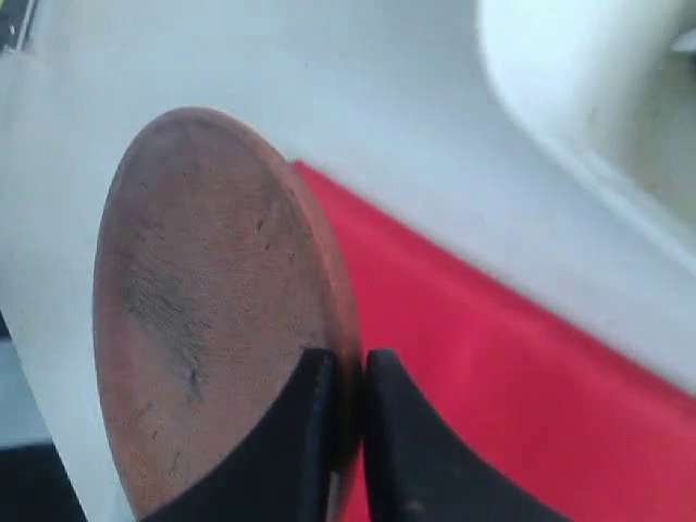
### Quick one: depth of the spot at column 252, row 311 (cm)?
Close to 14.6 cm.

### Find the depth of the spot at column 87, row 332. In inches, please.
I'd say 22.6 in.

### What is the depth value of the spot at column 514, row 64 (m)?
Roughly 0.293 m from the viewpoint.

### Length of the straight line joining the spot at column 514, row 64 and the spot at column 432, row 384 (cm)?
Straight line: 18.1 cm.

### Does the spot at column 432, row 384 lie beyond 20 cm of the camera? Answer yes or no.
yes

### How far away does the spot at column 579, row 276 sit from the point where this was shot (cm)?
Depth: 25.9 cm.

